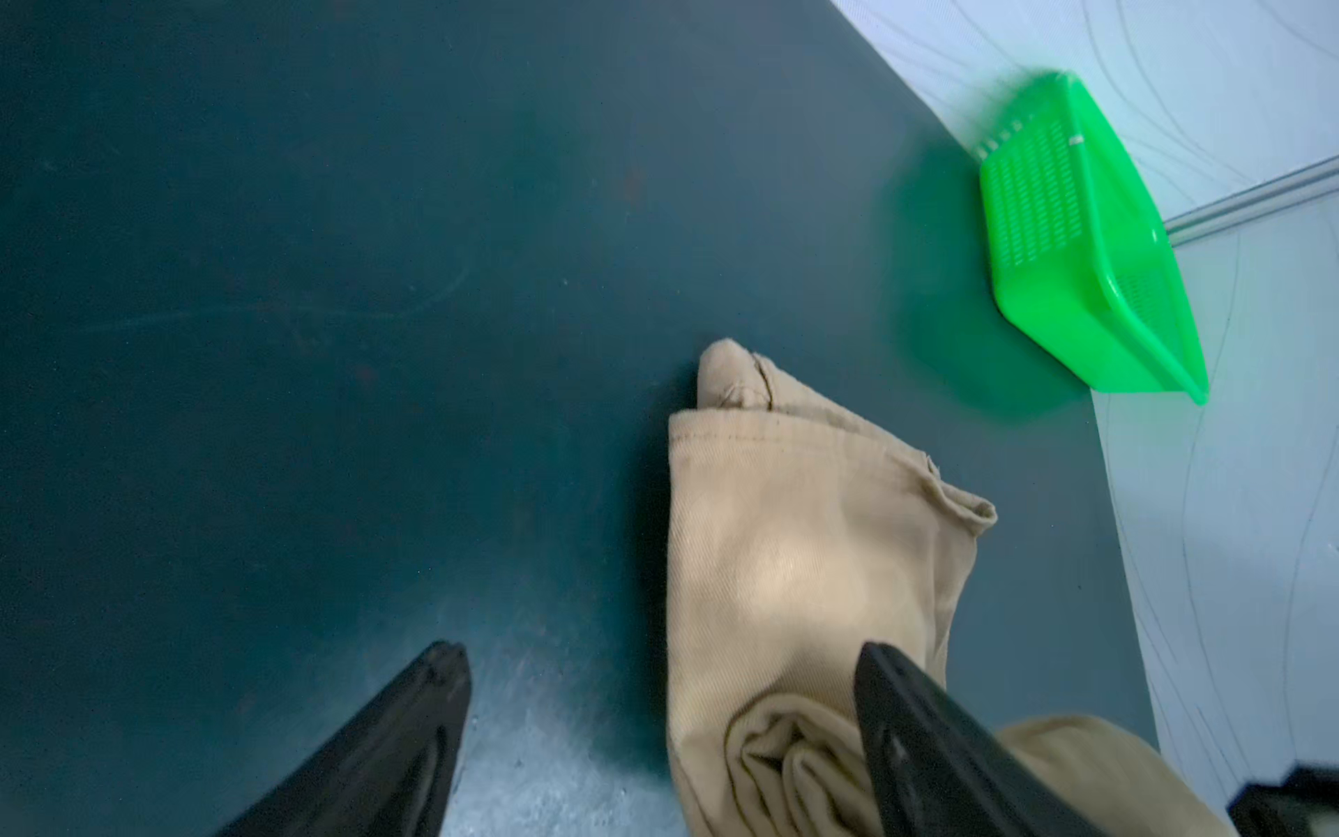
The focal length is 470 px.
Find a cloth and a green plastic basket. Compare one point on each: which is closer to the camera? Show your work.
Cloth: at (825, 533), depth ≈ 19.1 cm
Green plastic basket: at (1085, 277), depth ≈ 39.4 cm
Depths: 19.1 < 39.4
Closer to the camera: cloth
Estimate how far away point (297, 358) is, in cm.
14.7
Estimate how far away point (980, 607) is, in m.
0.346
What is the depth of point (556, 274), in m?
0.204
